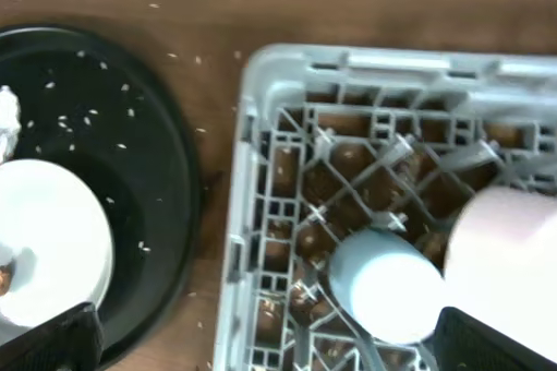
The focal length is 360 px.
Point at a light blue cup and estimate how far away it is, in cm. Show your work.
Location: (386, 287)
Edges: (355, 322), (418, 251)
Span in pixels = sqrt((418 - 355)^2 + (322 - 251)^2) = 95 px
Real span: about 6.0 cm
Distance from the camera = focal length * real span / span in pixels = 360 * 6.0 / 95 = 22.7 cm
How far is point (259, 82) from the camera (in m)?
0.259
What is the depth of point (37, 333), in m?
0.073
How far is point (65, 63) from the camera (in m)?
0.375
